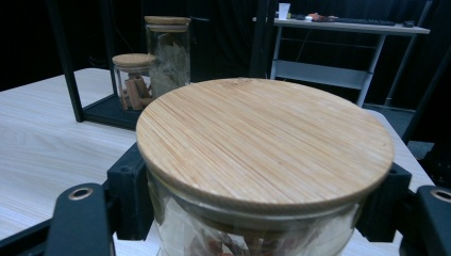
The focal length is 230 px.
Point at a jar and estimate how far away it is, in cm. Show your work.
Location: (133, 63)
Edges: (132, 53), (132, 109)
Apparent size = 109 - 53 = 56 px
Real size ≈ 9.3 cm
Depth = focal length · real size / apparent size = 230 · 9.3 / 56 = 38.2 cm
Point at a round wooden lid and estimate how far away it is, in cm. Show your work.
Location: (257, 146)
Edges: (138, 146), (393, 146)
Apparent size = 393 - 138 = 255 px
Real size ≈ 7.1 cm
Depth = focal length · real size / apparent size = 230 · 7.1 / 255 = 6.4 cm
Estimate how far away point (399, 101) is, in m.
2.030
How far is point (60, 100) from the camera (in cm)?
47.3
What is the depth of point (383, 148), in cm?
6.4
